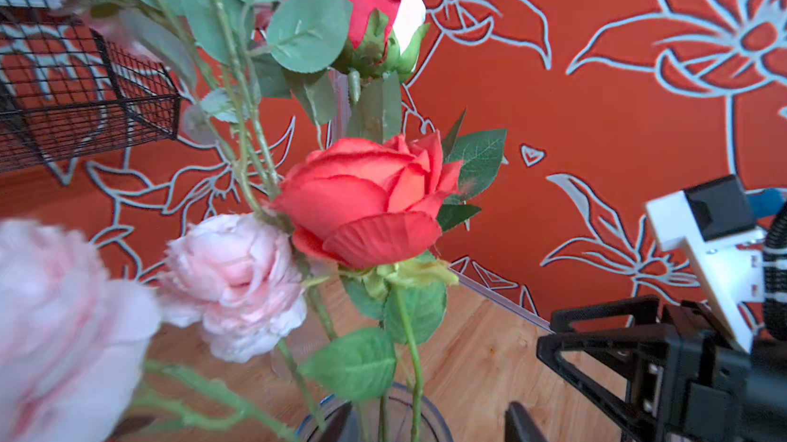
Input: If the pink bloom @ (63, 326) tows the red rose @ (362, 196) behind it, which way is the pair heading in the image, right or left?
Output: Left
Input: Cutting the photo along a vertical line between the red rose @ (362, 196) and the pink bloom, which half, right or left, would the red rose @ (362, 196) end up in?
Output: Right
Input: Would the red rose @ (362, 196) need a longer hook than the pink bloom to pull it in to the camera?
Output: Yes
